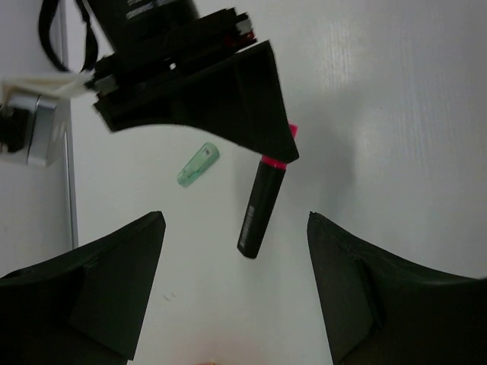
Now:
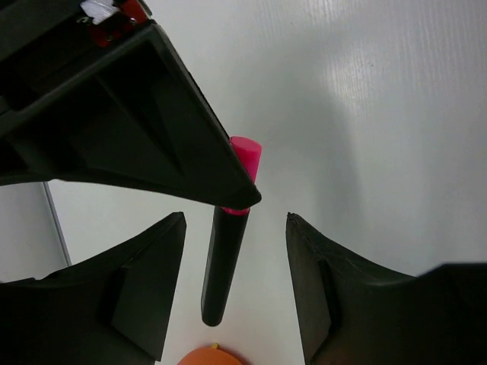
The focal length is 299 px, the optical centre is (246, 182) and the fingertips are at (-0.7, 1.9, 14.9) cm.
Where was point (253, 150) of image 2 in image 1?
[295, 126]
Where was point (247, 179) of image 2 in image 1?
[293, 142]
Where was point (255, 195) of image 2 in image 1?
[295, 154]
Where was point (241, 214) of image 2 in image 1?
[282, 168]
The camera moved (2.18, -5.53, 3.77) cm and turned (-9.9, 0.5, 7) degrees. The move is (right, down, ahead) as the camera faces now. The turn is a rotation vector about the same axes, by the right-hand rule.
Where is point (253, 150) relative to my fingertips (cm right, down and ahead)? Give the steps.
Same point in image 1: (295, 126)
Lens distortion: small
Corrected for the turn = (295, 126) rotated by (9.9, -0.5, -7) degrees = (284, 65)
Parallax in y = 65 − 150 = -85 px
Pixels from centre = 65 − 182 = -117 px
Depth = (focal length × move down − pixels from centre × move ahead) ÷ parallax = (299 × (-5.53) − (-117) × 3.77) ÷ (-85) = (-1653.47 − (-441.09)) ÷ (-85) = -1212.38 ÷ (-85) = 14.3 cm
Right of the camera = (x − centre x) × depth ÷ focal length = (253 − 246) × 14.3 ÷ 299 = 0.3 cm
Down from the camera = (y − centre y) × depth ÷ focal length = (150 − 182) × 14.3 ÷ 299 = -1.5 cm
From the fingertips = (right, down, depth) − fingertips = (0.3, -1.5, 14.3) − (-0.7, 1.9, 14.9) = (1.0, -3.4, -0.6) cm
Would closing now pinch that exact spot? no
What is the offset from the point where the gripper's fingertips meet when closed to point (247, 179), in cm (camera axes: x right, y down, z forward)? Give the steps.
Same point in image 1: (293, 142)
Lens distortion: small
Corrected for the turn = (293, 142) rotated by (9.9, -0.5, -7) degrees = (284, 82)
Parallax in y = 82 − 179 = -97 px
Pixels from centre = 82 − 182 = -100 px
Depth = (focal length × move down − pixels from centre × move ahead) ÷ parallax = (299 × (-5.53) − (-100) × 3.77) ÷ (-97) = (-1653.47 − (-377)) ÷ (-97) = -1276.47 ÷ (-97) = 13.2 cm
Right of the camera = (x − centre x) × depth ÷ focal length = (247 − 246) × 13.2 ÷ 299 = 0.0 cm
Down from the camera = (y − centre y) × depth ÷ focal length = (179 − 182) × 13.2 ÷ 299 = -0.1 cm
From the fingertips = (right, down, depth) − fingertips = (0.0, -0.1, 13.2) − (-0.7, 1.9, 14.9) = (0.7, -2.0, -1.7) cm
Would closing now pinch that exact spot? no
